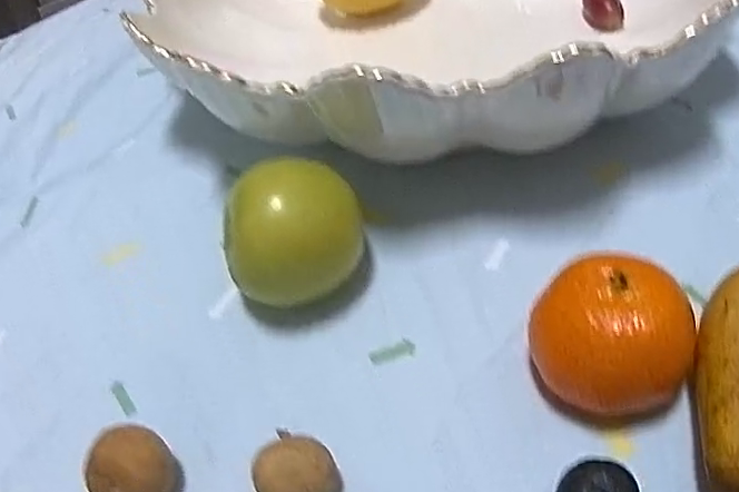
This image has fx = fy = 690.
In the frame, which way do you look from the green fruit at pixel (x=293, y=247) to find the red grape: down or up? up
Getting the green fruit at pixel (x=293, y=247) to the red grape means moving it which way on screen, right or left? right
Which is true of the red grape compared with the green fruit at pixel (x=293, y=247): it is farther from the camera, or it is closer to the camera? farther
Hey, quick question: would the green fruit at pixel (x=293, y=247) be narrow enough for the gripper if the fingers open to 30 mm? Nope
